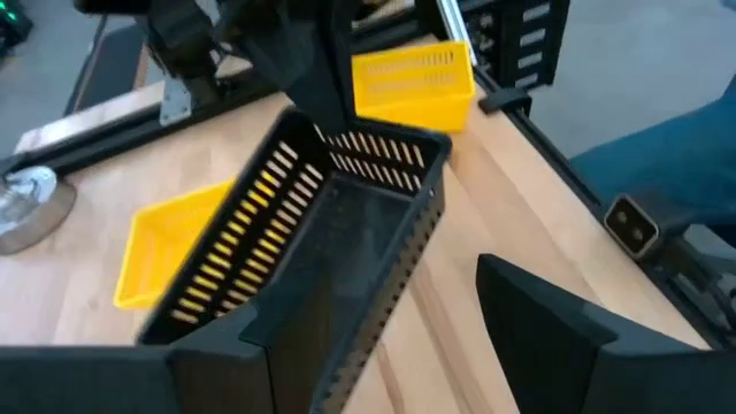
what's the real distance point (515,332) to point (384,162)
Give it in cm. Roughly is fine. Reply in plain English.
The distance is about 13 cm.
how far is it point (449,369) to point (305,73)
Give it in cm. Roughly is fine. Reply in plain English.
Best guess: 24 cm.
Estimate depth: point (305,73). Give it in cm. Roughly is fine. Reply in plain English.
It's 18 cm away.
